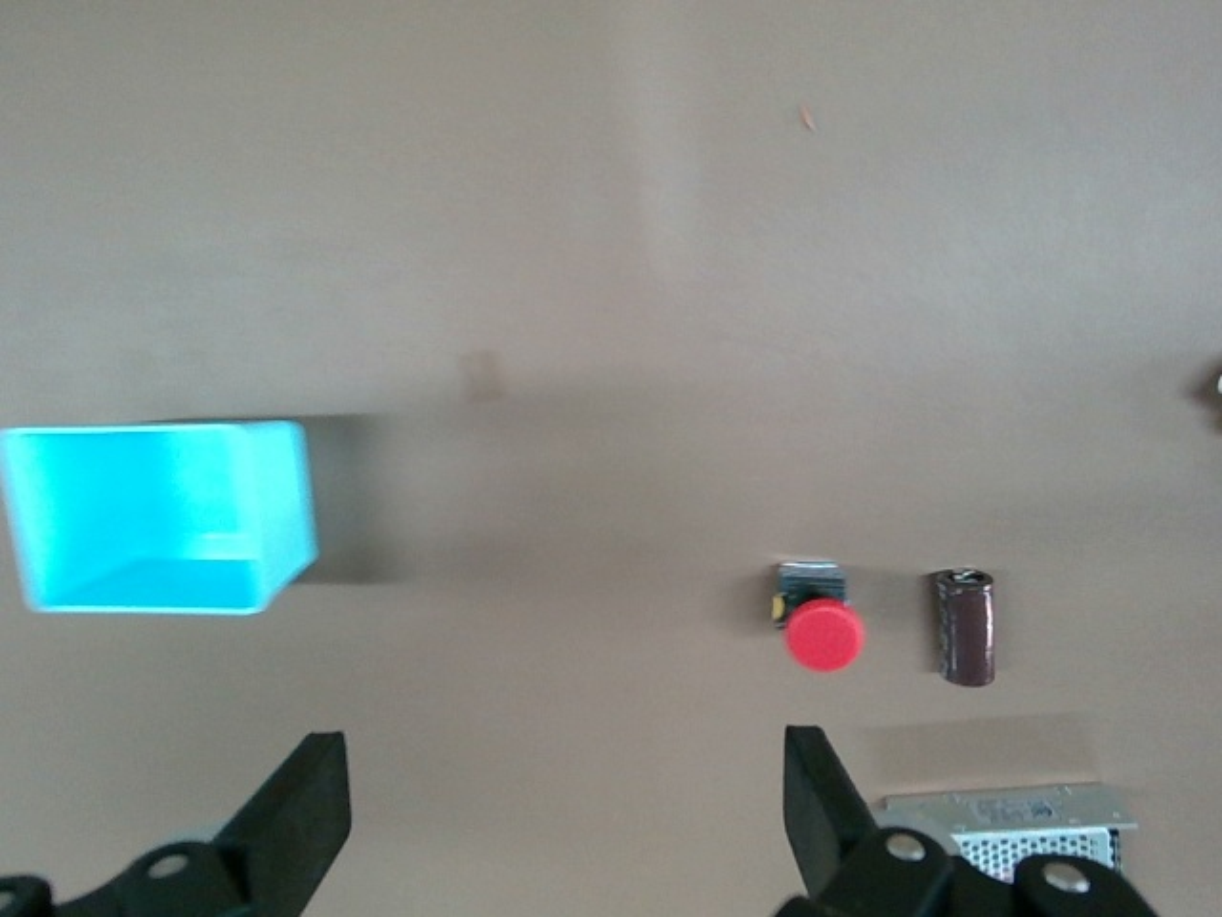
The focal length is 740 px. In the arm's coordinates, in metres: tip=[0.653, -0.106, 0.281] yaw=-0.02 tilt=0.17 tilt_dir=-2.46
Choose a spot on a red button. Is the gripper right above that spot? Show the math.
Red button: at (825, 631)
Spot straight below the gripper: (663, 475)
Offset right in the image ≈ 0.086 m
Offset up in the image ≈ -0.063 m
Image right, in the arm's axes = (cos(yaw), sin(yaw)) = (cos(-0.02), sin(-0.02)) = (1.000, -0.020)
Image up, in the arm's axes = (-sin(yaw), cos(yaw)) = (0.020, 1.000)
Move = offset right · image right + offset up · image up = 0.086 · (1.000, -0.020) + (-0.063) · (0.020, 1.000) = (0.085, -0.065) m
Goal = tip + move = (0.653, -0.106) + (0.085, -0.065) = (0.738, -0.171) m
Distance to move = √(0.085² + (-0.065)²) = 0.107 m
Lined up (within 0.02 m)? 0.107 ≥ 0.02, so no
